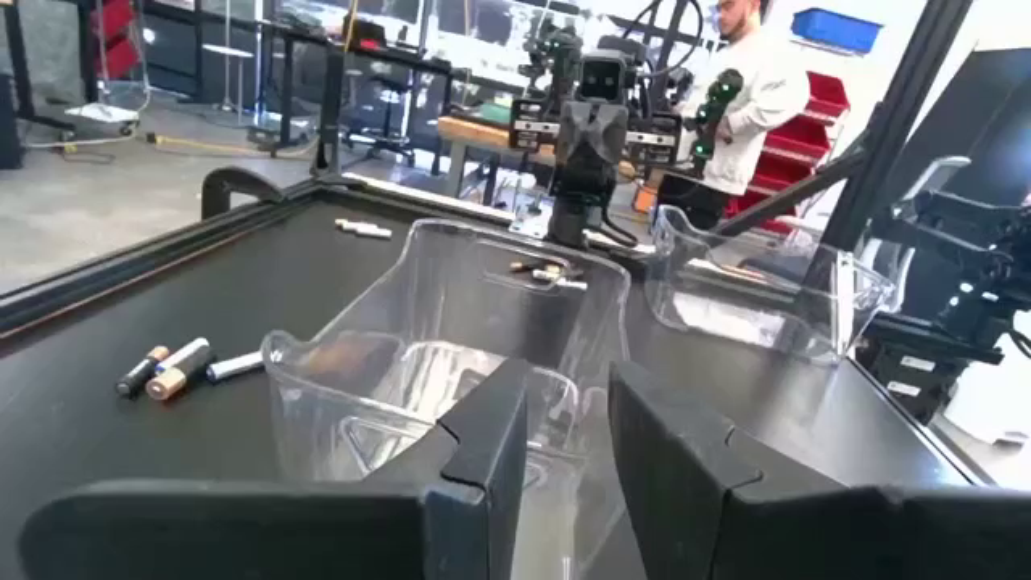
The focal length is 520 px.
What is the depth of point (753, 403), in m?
0.434
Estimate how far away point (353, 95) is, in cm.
323.4
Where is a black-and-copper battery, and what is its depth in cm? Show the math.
Pixel: (131, 385)
Opposite edges: (121, 395), (167, 349)
Size in pixels = sqrt((167 - 121)^2 + (395 - 349)^2) = 65 px
Physical size: about 3.5 cm
Distance = focal length * physical size / size in pixels = 520 * 3.5 / 65 = 28.0 cm
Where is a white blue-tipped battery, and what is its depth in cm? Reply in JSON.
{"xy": [245, 363], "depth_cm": 31.9}
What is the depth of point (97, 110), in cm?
315.9
